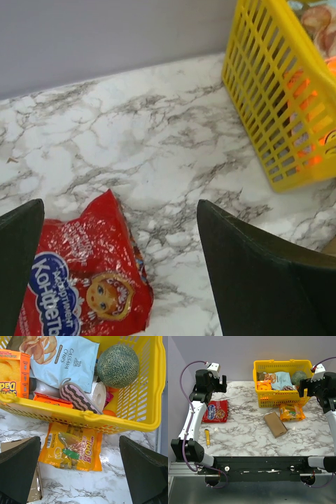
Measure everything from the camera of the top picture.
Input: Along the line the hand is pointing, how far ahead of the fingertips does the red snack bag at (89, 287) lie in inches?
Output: about 1.4 inches
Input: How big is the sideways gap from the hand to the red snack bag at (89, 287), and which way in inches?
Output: 1.9 inches to the left
